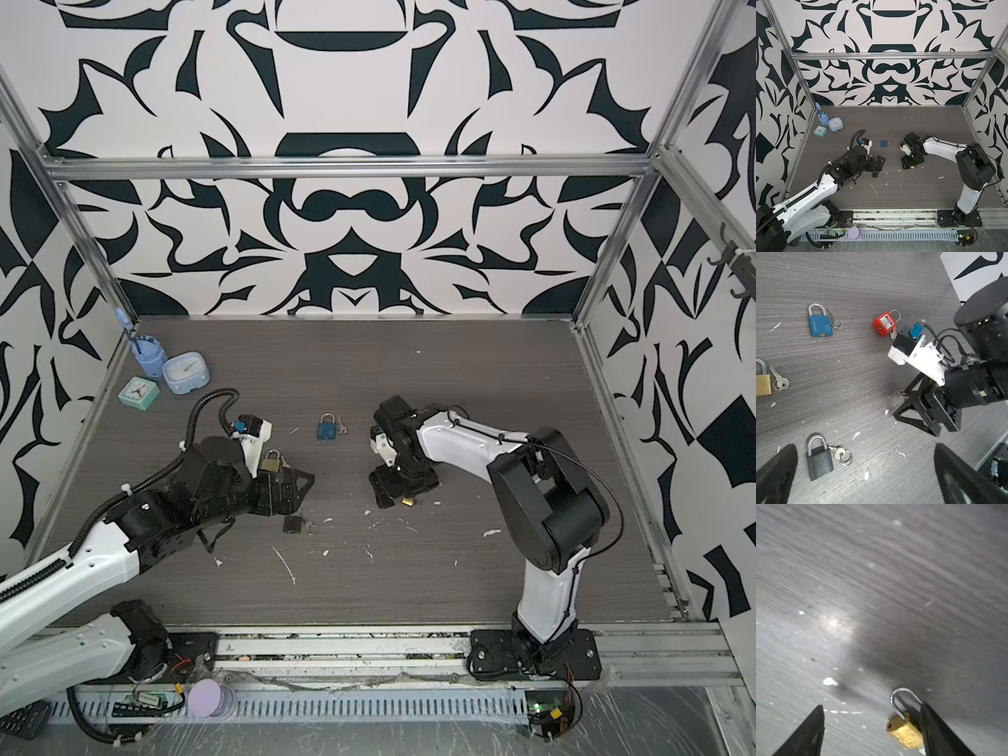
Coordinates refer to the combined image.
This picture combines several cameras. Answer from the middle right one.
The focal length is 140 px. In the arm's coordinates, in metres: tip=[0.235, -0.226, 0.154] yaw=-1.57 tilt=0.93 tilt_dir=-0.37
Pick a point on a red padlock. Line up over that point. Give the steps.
Red padlock: pixel (884, 324)
Going straight down, the gripper lands at: (821, 442)
Offset right in the image ≈ 0.112 m
Offset up in the image ≈ 0.224 m
Image right, in the arm's axes = (cos(yaw), sin(yaw)) = (cos(-1.57), sin(-1.57)) = (0.001, -1.000)
Image up, in the arm's axes = (-sin(yaw), cos(yaw)) = (1.000, 0.001)
Move = offset right × image right + offset up × image up = 0.112 × (0.001, -1.000) + 0.224 × (1.000, 0.001) = (0.224, -0.112) m
New position = tip + move = (0.235, -0.226) + (0.224, -0.112) = (0.459, -0.338) m
Length of the move = √(0.224² + (-0.112)²) = 0.250 m
Already lined up (within 0.02 m)? 0.250 ≥ 0.02, so no
